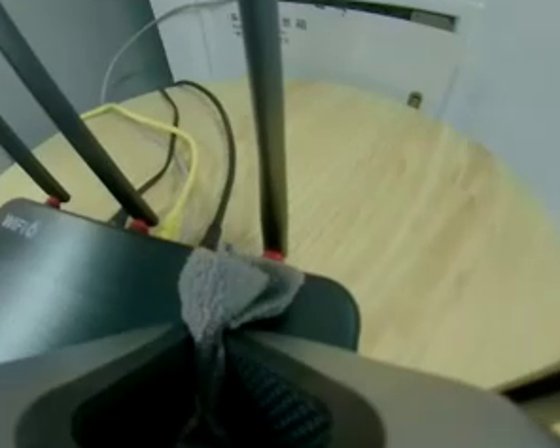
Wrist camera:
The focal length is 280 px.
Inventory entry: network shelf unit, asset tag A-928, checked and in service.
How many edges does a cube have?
Twelve edges
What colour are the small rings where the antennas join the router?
Red
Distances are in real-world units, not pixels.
Measure how far the point at (226,206) and the point at (6,131) are from each other.
around 16.0 cm
8 cm: is the point at (70,239) farther than that from the camera? (Y/N)
Y
How far is the point at (269,138) to the cloth at pixel (226,292)?
around 5.8 cm
Kindly provide the distance between the point at (405,165) and the point at (93,346).
around 24.5 cm
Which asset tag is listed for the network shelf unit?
The asset tag listed is A-928.
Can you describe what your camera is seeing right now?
My gripper is holding a grey cloth over a dark router with upright antennas, which sits on a light wooden surface with cables behind it.
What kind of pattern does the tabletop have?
A light wood grain
